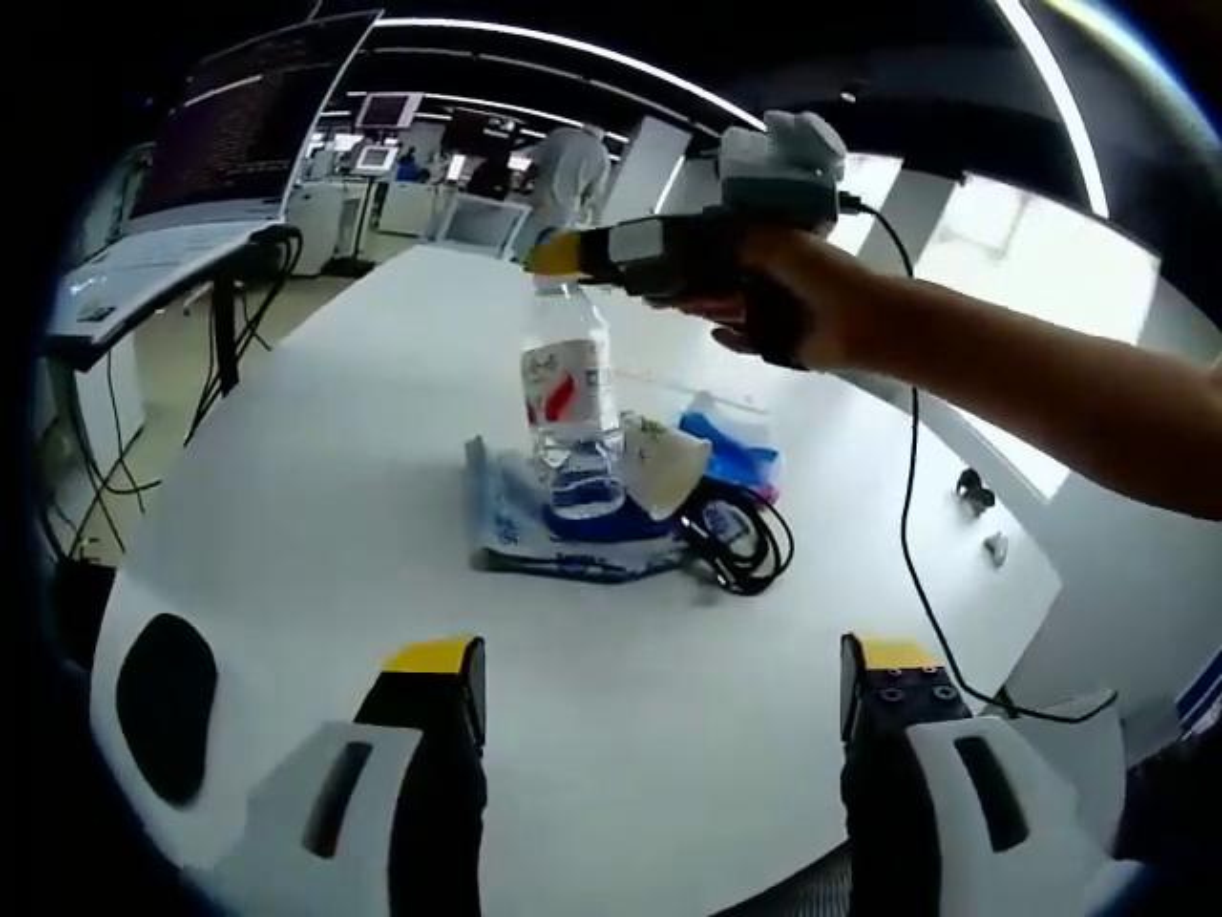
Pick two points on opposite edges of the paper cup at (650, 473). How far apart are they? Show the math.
Actual span ≈ 6.0 cm
Opposite edges: (639, 503), (669, 427)
Apparent span = √((669 - 639)² + (503 - 427)²) = 82 px
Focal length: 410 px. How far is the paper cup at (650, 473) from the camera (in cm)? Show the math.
Distance = focal length · actual span / apparent span = 410 · 6.0 / 82 = 30.0 cm
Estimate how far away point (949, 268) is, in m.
1.972
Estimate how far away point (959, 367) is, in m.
0.156
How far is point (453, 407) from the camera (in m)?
0.341
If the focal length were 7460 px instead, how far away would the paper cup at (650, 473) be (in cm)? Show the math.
Distance = focal length · actual span / apparent span = 7460 · 6.0 / 82 = 545.9 cm
